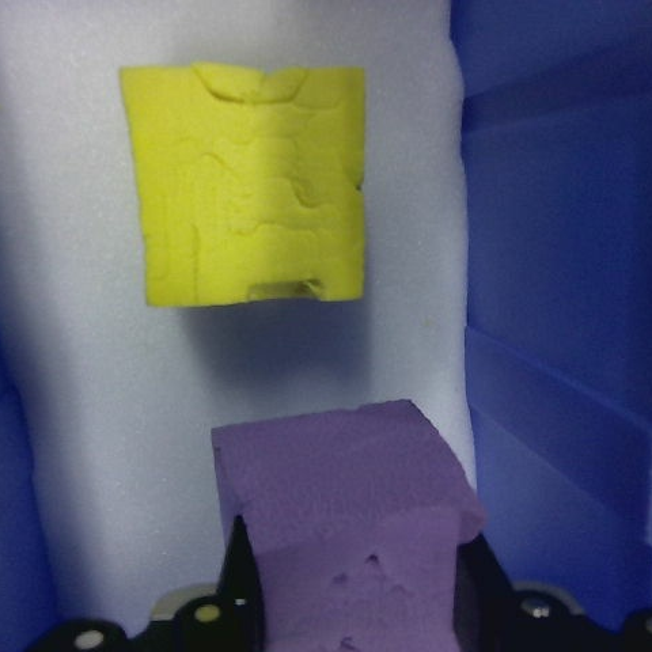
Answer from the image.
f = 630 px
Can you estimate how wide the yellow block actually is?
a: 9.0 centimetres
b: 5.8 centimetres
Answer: b
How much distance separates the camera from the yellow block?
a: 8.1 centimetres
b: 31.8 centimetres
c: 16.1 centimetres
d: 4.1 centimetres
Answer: c
